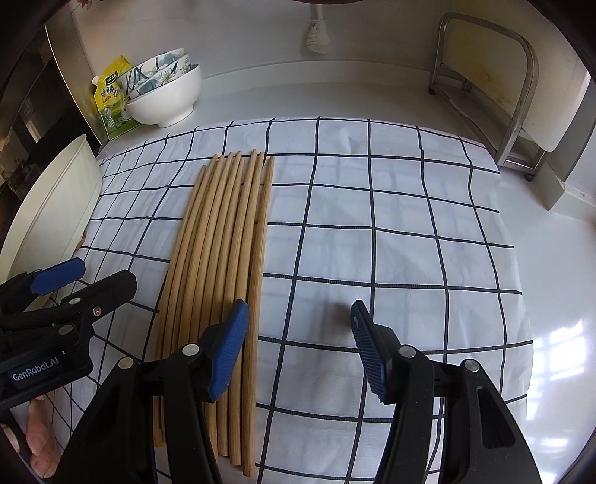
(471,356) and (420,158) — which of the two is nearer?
(471,356)

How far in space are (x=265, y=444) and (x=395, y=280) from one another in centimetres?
12.2

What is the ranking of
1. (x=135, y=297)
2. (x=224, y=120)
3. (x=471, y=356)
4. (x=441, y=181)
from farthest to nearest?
(x=224, y=120), (x=441, y=181), (x=135, y=297), (x=471, y=356)

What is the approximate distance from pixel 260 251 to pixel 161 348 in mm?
93

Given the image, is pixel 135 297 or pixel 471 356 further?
pixel 135 297

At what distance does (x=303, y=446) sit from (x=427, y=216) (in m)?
0.17

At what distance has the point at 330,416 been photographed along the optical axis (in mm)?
97

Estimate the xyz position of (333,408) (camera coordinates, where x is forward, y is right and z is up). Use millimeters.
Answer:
(99, 18, -80)

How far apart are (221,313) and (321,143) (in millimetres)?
161

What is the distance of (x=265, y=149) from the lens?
199mm

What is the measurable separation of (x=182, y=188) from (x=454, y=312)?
0.24 m

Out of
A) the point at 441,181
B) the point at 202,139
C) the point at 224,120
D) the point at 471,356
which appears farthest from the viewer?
the point at 224,120

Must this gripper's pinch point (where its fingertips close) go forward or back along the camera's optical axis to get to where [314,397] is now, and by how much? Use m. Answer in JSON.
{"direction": "back", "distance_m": 0.026}

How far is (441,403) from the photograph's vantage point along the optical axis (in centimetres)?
9.0

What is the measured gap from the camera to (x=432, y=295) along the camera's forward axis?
12.0 centimetres

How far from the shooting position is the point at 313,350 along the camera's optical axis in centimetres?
11.6

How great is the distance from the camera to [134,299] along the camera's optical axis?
141mm

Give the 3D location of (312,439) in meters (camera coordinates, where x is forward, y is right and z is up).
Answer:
(0.091, 0.007, -0.097)

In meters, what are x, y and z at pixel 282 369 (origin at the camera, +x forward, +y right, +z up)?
(0.113, -0.009, -0.063)

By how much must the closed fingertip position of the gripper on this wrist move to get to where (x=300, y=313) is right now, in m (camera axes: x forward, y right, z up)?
(-0.002, 0.000, 0.003)

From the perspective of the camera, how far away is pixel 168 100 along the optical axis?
0.23 m

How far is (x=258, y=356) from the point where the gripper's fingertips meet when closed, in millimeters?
33

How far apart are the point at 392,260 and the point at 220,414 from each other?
0.14 m

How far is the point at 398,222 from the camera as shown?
15.0cm

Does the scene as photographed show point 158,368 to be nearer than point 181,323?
Yes

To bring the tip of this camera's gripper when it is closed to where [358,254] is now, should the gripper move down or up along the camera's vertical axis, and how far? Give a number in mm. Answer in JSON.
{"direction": "up", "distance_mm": 36}

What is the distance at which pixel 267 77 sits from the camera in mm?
301
